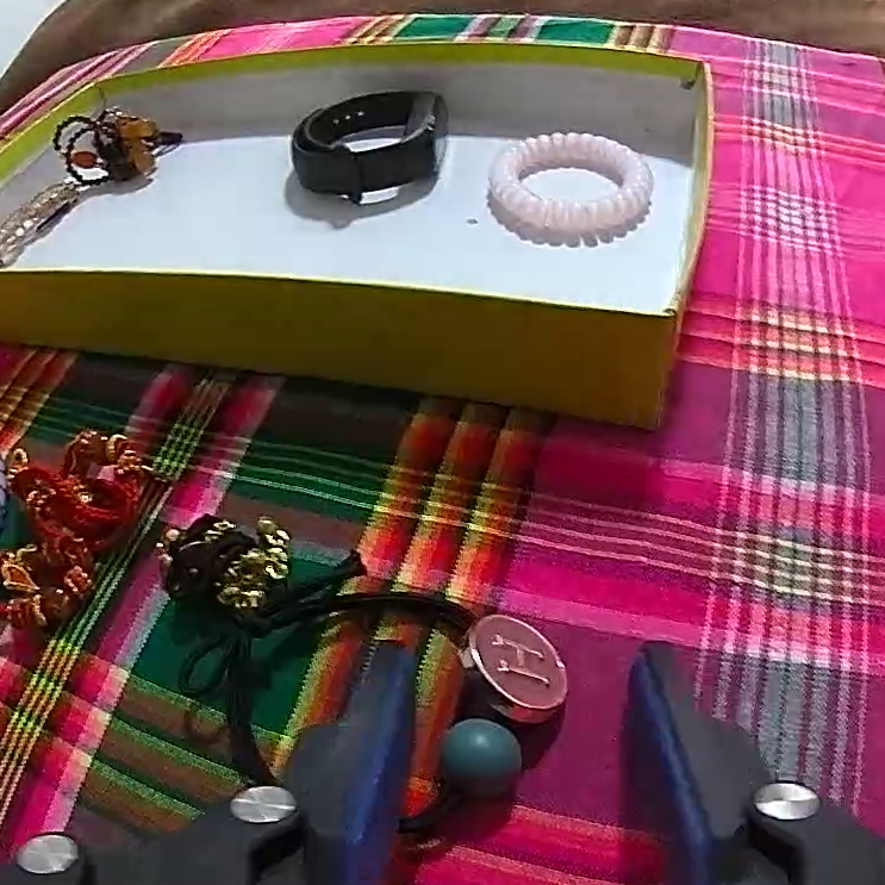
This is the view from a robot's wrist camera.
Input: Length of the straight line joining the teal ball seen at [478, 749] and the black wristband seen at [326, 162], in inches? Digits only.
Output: 7.3
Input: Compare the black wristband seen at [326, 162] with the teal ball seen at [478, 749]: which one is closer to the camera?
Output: teal ball
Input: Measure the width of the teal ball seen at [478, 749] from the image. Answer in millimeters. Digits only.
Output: 13
